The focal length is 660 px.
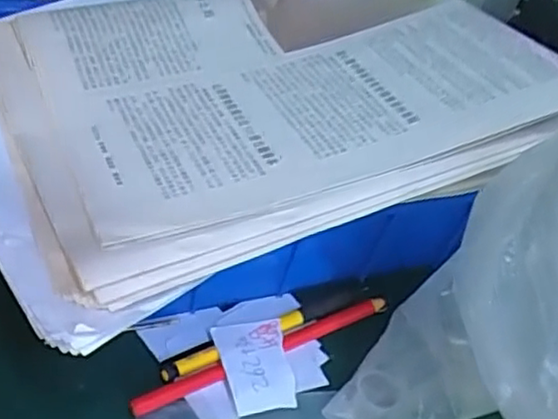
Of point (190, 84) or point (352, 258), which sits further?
point (352, 258)

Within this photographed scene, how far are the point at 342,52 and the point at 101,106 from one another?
13.5cm

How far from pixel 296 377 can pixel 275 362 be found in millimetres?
14

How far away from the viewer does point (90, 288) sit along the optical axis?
0.25 meters

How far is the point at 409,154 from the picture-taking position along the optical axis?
309 millimetres

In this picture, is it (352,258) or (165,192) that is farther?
(352,258)

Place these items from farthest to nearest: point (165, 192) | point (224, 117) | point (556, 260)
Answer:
point (224, 117)
point (165, 192)
point (556, 260)

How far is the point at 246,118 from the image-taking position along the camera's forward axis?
0.33 meters

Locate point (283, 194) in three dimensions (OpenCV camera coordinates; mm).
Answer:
(2, -6, 289)

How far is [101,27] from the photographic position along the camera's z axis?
1.273 ft

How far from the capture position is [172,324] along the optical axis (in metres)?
0.37

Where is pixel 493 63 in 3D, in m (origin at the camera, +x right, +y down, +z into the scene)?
(0.108, -0.074, 0.349)

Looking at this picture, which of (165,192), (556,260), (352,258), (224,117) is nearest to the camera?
(556,260)

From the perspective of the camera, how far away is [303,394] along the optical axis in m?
0.35

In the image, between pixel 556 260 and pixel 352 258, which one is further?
pixel 352 258

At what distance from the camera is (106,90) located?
1.136ft

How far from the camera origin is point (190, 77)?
357mm

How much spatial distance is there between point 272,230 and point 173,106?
0.10 m

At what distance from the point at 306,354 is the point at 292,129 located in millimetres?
128

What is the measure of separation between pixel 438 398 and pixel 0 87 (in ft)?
0.96

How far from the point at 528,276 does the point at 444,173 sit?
6.6cm

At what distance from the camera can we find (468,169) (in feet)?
1.04

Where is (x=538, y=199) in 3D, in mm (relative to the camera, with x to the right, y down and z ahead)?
(102, -4, 273)
